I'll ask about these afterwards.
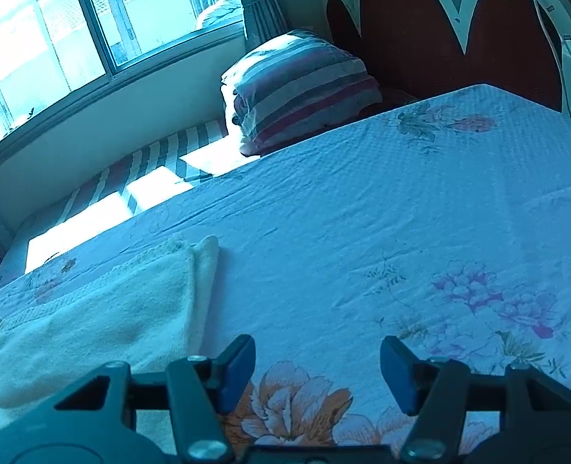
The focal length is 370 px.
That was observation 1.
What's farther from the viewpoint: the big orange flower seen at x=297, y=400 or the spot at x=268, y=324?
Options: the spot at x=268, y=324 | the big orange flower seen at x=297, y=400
the spot at x=268, y=324
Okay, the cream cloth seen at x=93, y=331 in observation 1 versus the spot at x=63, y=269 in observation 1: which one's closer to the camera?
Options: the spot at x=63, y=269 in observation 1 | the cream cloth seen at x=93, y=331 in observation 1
the cream cloth seen at x=93, y=331 in observation 1
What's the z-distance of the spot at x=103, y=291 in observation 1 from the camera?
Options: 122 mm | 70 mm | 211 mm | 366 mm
366 mm
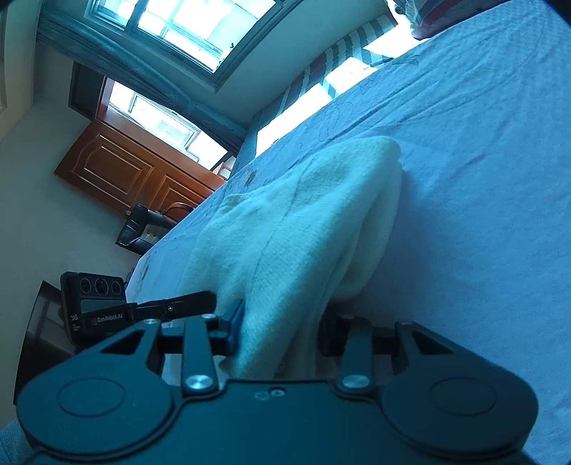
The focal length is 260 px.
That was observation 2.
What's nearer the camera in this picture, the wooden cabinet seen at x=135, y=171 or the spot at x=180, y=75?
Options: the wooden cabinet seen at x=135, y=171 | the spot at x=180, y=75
the spot at x=180, y=75
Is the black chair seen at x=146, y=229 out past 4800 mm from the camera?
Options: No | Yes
No
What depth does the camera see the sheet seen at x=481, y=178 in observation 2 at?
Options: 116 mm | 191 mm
116 mm
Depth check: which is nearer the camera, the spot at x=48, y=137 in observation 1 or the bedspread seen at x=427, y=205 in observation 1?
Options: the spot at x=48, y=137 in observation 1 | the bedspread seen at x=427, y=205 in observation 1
the bedspread seen at x=427, y=205 in observation 1
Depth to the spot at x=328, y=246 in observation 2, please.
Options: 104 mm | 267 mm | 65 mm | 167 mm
104 mm
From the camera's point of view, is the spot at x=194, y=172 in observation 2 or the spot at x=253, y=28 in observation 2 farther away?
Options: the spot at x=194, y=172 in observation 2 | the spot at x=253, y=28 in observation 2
the spot at x=194, y=172 in observation 2
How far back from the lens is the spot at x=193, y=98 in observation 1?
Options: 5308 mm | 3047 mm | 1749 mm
1749 mm
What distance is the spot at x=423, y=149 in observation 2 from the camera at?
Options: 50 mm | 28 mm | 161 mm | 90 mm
161 mm
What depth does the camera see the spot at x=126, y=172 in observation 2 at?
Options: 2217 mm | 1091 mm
2217 mm
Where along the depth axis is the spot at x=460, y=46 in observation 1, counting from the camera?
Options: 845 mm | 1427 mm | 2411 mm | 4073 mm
845 mm
